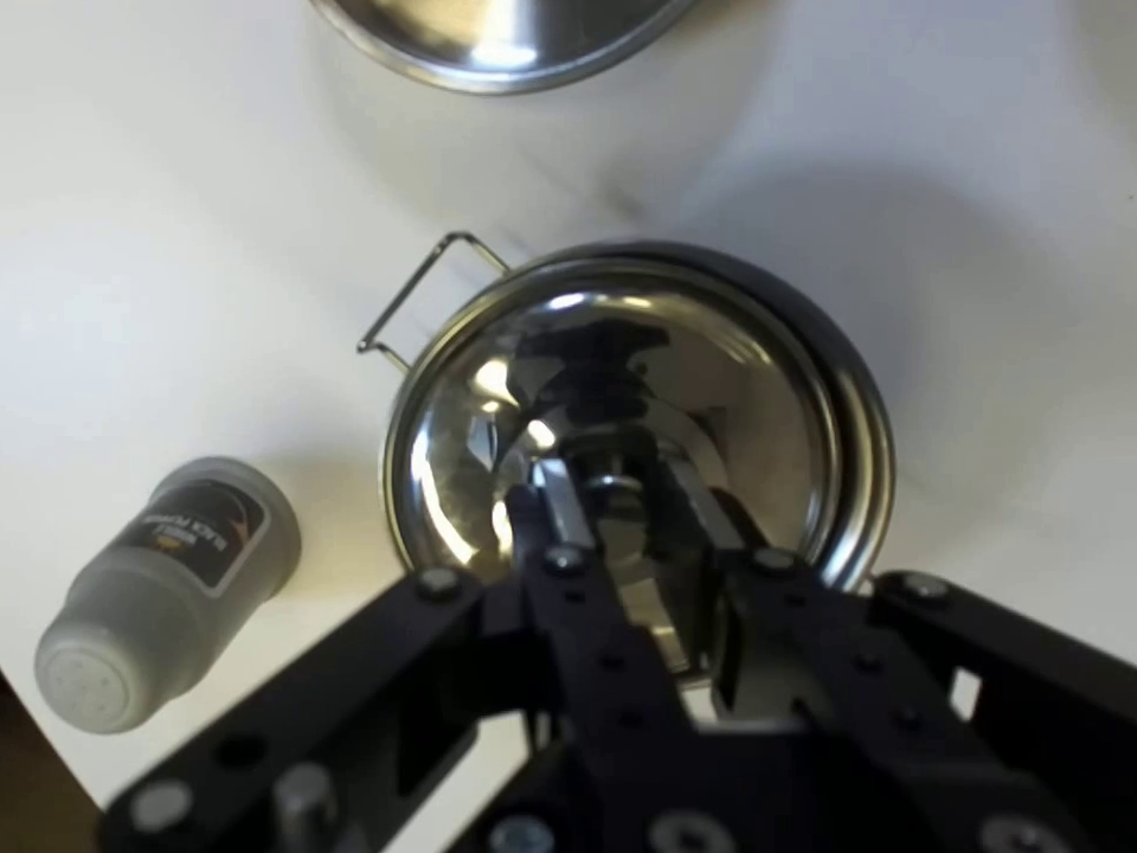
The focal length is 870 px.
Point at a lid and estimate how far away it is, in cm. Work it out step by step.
Location: (638, 339)
Edge pixels: (396, 406), (885, 418)
Size in pixels = √((885 − 396)² + (418 − 406)²) = 489 px
Actual size ≈ 10.0 cm
Distance = focal length × actual size ÷ size in pixels = 870 × 10.0 ÷ 489 = 17.8 cm
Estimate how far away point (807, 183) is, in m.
0.190
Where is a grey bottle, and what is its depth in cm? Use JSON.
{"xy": [165, 594], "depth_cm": 19.8}
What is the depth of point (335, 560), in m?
0.250
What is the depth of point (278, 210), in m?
0.219
